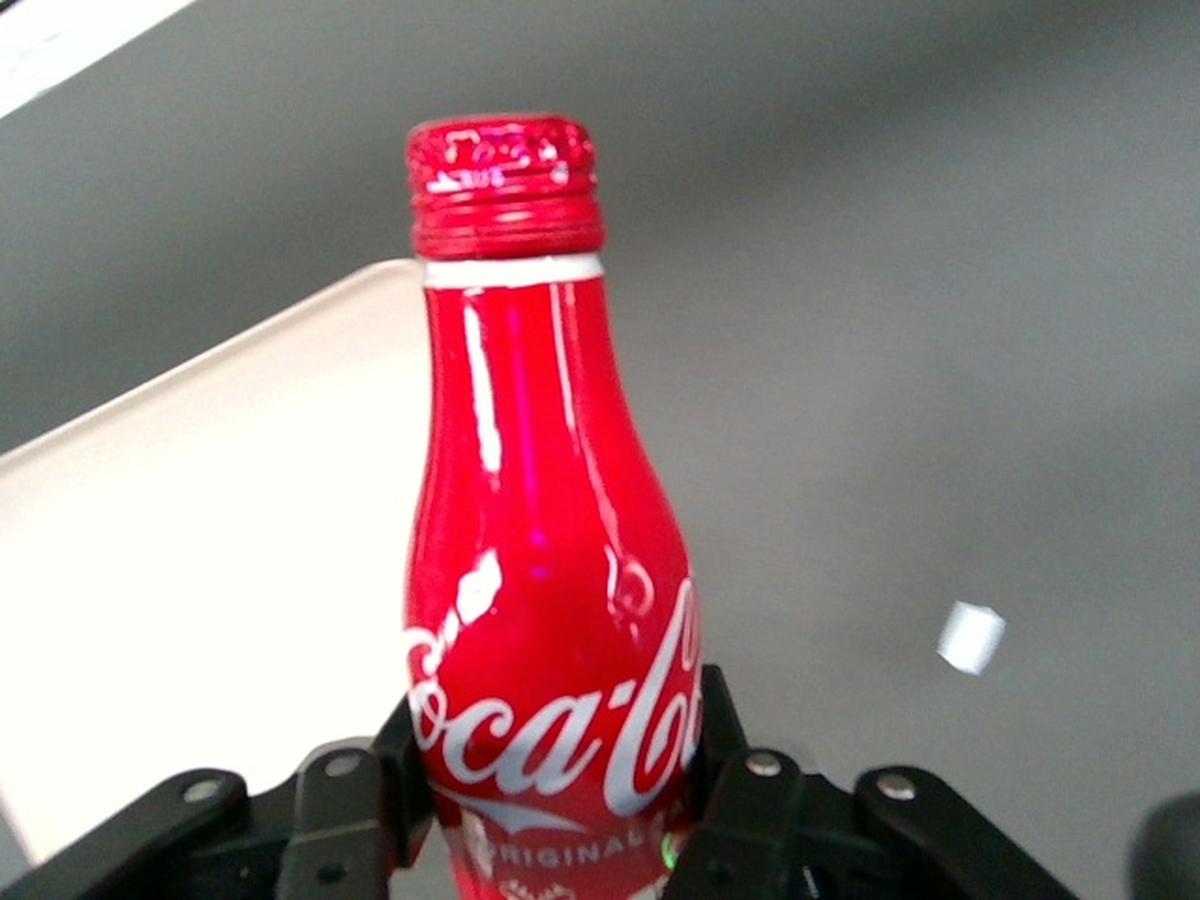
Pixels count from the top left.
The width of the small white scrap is 24 mm.
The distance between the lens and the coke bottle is 104 mm.
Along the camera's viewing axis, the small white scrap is 339 mm out.
